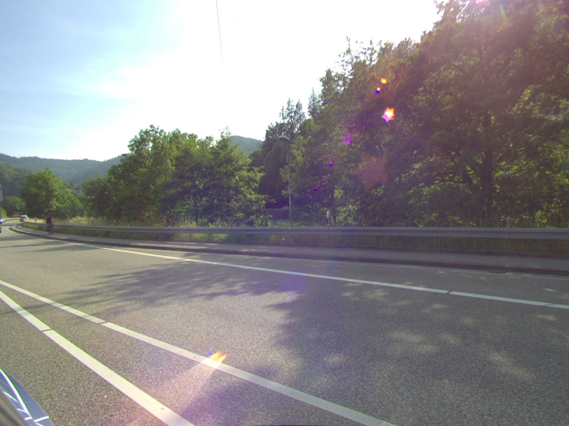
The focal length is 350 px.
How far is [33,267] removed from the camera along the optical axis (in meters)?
11.9

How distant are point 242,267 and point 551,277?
7.85 meters

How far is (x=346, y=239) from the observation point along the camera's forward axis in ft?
45.7

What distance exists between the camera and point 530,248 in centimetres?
1002

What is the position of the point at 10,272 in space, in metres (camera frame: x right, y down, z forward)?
(-8.13, 1.73, 10.78)

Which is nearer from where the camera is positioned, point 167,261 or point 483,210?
point 483,210

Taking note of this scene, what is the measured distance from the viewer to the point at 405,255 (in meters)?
11.5

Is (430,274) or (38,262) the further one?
(38,262)

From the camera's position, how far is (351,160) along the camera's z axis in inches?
736

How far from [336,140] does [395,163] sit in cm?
544

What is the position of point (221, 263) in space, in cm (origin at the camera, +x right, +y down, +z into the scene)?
(-209, 163, 1183)

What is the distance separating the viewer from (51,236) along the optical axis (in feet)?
95.0

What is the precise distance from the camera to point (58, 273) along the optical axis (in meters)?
10.5

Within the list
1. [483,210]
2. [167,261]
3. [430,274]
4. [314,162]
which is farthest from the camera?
[314,162]

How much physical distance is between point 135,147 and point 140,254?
2726 cm

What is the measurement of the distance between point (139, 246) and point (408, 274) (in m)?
13.7

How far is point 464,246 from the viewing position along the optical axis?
11214 mm

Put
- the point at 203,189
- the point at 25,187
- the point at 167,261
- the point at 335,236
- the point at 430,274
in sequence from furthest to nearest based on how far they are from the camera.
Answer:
the point at 25,187, the point at 203,189, the point at 335,236, the point at 167,261, the point at 430,274

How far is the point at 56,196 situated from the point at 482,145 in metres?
86.7

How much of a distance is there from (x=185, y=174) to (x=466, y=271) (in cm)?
2051

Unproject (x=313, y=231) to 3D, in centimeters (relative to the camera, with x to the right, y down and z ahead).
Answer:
(116, 71, 1422)

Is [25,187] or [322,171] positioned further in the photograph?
[25,187]

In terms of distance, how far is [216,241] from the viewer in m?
17.1
